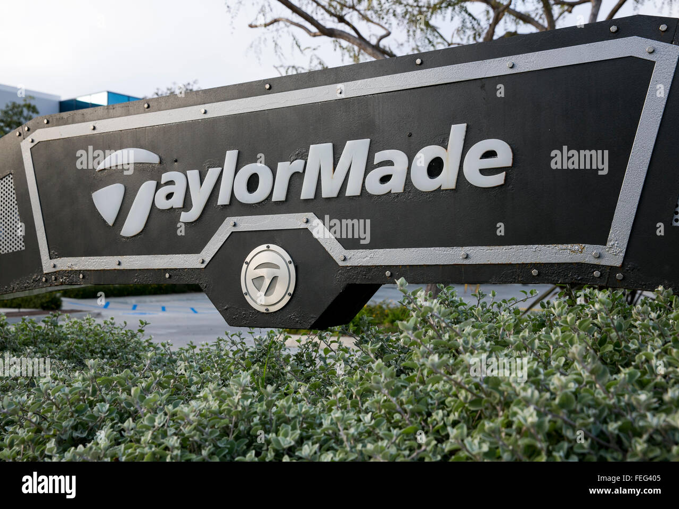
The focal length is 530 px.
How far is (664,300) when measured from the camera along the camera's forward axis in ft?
8.28

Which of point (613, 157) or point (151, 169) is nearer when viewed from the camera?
point (613, 157)

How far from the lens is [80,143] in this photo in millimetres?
4011

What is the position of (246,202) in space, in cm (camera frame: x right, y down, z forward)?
(-59, -33, 338)

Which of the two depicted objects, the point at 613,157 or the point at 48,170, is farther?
the point at 48,170

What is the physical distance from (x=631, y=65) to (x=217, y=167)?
2.41 meters

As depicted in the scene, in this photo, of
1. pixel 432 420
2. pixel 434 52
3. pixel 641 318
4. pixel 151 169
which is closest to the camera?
pixel 432 420

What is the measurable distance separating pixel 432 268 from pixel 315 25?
6793 mm

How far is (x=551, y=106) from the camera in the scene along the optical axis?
2703 millimetres

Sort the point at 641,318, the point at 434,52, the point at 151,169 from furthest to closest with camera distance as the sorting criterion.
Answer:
the point at 151,169
the point at 434,52
the point at 641,318

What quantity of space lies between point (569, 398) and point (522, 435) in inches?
7.3

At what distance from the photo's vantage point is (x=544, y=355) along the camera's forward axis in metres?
2.22

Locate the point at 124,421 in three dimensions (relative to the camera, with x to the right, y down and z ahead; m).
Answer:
(-1.02, 0.79, 2.53)

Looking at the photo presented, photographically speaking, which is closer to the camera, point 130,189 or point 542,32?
point 542,32

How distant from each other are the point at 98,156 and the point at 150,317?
1128cm

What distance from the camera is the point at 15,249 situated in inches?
168

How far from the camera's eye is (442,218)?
2.90m

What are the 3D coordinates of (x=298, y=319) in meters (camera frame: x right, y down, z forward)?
(-0.25, 0.39, 3.21)

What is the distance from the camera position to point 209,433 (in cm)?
209

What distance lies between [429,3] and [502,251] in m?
7.44

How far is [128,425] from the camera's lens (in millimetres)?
2243

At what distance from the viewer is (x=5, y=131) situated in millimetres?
18008

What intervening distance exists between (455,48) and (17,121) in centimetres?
1995
